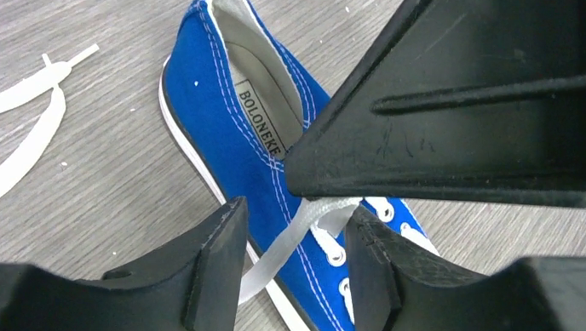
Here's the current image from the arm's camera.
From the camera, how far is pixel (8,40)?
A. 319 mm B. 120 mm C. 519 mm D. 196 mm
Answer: D
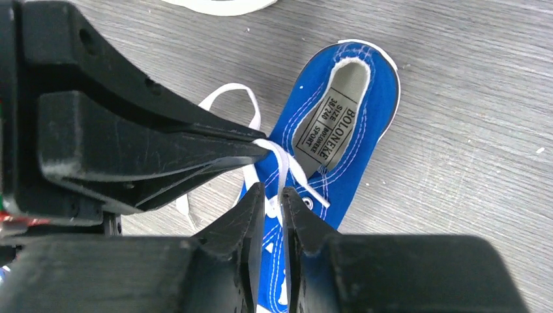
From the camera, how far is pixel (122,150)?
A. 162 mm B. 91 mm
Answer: B
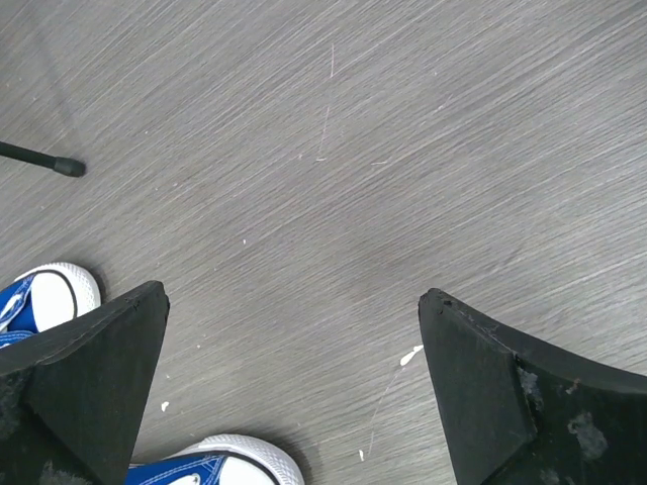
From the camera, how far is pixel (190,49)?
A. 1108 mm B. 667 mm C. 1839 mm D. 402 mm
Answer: D
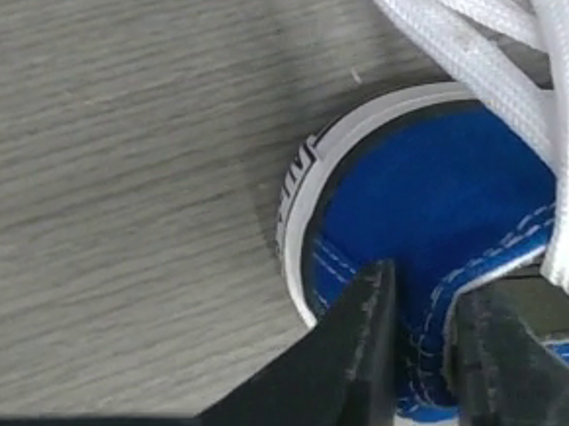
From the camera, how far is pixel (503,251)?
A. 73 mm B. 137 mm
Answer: B
